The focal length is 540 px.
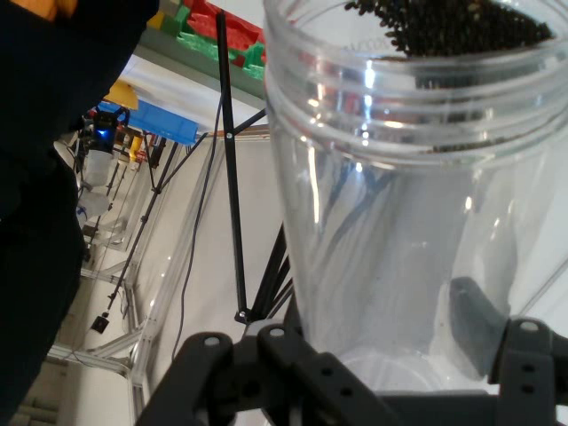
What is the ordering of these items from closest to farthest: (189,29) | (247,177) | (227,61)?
1. (227,61)
2. (189,29)
3. (247,177)

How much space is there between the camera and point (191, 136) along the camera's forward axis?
2.039m

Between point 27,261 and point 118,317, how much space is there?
4342 millimetres

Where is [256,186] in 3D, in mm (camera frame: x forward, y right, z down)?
(2022, -103, -98)

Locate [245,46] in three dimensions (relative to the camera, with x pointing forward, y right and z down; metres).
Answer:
(0.923, -0.066, -0.285)

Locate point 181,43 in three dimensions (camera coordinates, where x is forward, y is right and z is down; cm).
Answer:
(105.8, -20.1, -33.1)

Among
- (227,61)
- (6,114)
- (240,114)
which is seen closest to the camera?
(6,114)

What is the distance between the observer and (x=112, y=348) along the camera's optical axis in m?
3.536

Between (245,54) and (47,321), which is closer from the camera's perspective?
(47,321)

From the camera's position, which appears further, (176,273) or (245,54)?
(176,273)

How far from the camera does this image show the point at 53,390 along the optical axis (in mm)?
6307

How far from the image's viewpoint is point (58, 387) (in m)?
6.335

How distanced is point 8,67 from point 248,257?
1.328 m

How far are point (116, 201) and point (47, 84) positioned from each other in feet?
20.769

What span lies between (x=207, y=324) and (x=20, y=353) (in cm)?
180.3

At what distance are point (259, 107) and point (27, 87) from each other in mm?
571

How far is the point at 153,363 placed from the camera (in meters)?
3.347

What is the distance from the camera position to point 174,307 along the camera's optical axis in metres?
3.171

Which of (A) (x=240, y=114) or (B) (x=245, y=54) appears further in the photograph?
(A) (x=240, y=114)

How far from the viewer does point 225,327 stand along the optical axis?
87.76 inches

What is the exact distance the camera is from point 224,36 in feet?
2.579

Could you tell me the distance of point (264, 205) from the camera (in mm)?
1913

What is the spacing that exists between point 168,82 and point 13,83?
633 mm
